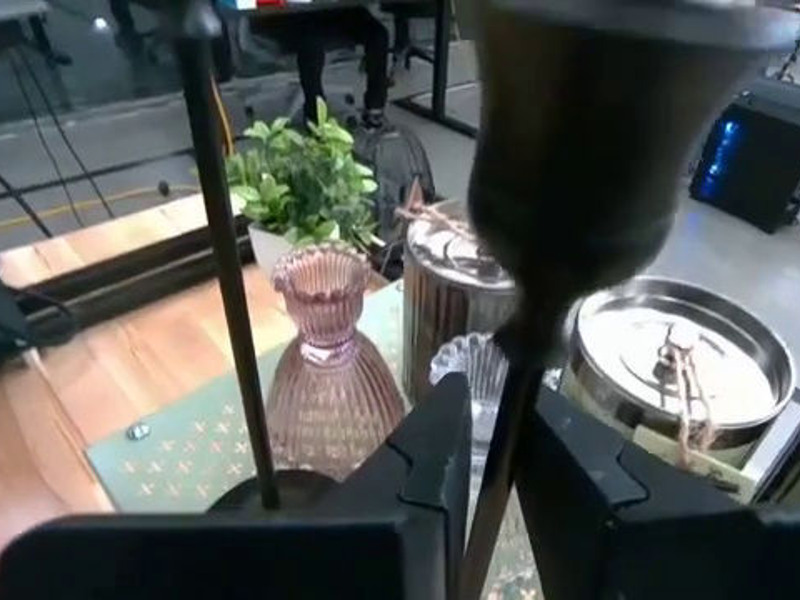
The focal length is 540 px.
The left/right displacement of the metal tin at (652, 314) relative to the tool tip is 66 mm right.
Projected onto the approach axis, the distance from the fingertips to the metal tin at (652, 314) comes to 93 mm.
